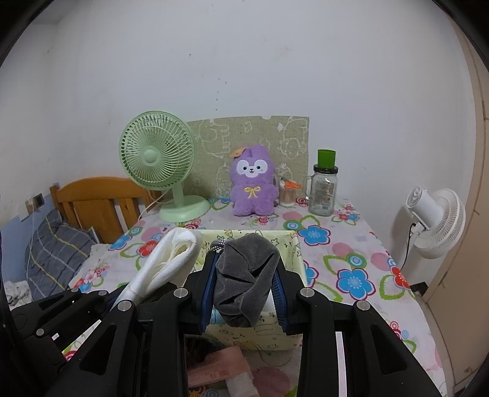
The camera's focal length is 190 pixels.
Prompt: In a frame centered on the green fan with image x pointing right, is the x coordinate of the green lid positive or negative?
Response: positive

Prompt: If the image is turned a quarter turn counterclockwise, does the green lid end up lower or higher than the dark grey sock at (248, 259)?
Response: higher

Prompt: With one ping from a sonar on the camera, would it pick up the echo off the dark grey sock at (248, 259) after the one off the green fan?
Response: no

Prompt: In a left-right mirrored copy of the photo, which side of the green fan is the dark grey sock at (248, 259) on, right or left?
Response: left

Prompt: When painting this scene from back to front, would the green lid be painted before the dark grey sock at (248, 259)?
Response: yes

